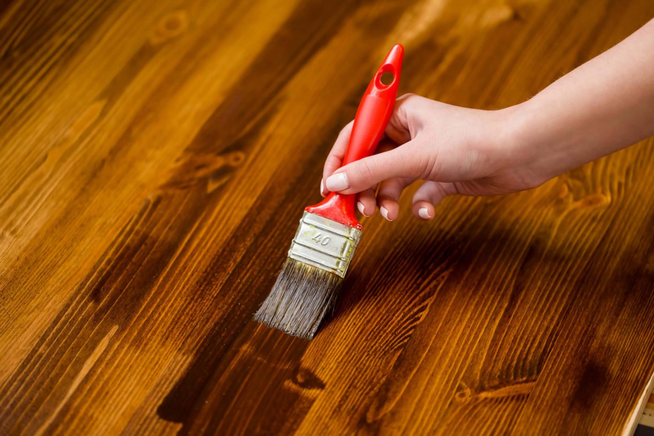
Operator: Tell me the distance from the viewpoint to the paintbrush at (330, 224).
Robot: Looks like 51.1 centimeters.
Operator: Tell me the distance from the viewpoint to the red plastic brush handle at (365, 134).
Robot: Looks like 51.7 centimeters.
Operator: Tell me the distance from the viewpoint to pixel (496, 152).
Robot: Looks like 50.1 centimeters.
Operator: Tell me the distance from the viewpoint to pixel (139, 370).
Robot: Looks like 50.4 centimeters.
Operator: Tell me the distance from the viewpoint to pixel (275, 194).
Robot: Looks like 57.2 centimeters.
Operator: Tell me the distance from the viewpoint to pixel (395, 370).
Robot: Looks like 51.2 centimeters.
